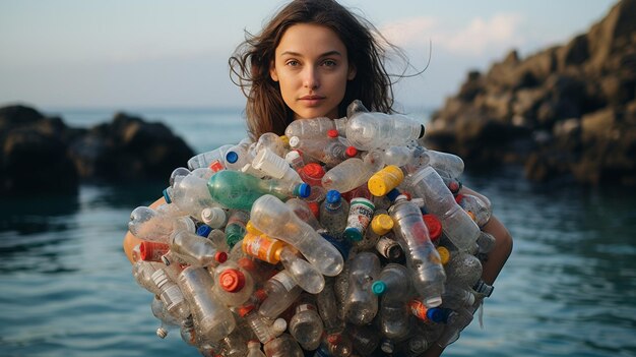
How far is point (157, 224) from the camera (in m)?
3.15
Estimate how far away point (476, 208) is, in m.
3.13
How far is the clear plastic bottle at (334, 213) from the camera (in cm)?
291.0
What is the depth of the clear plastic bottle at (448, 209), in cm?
300.6
